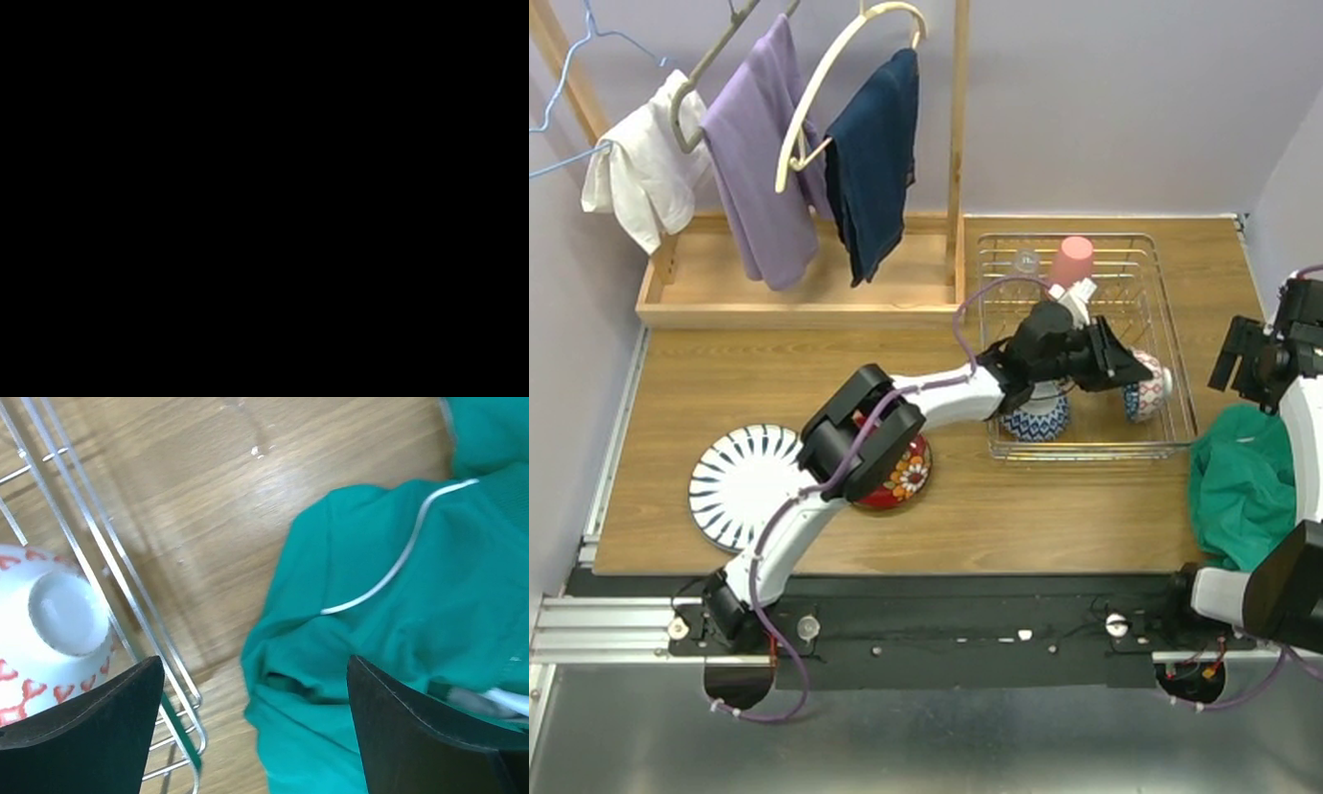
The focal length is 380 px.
the crumpled green cloth at [420, 624] forward separation from fingertips along the gripper's pointing direction (cm): 7.6
lateral move to align with the crumpled green cloth at [420, 624] (cm): 10.8 to the right
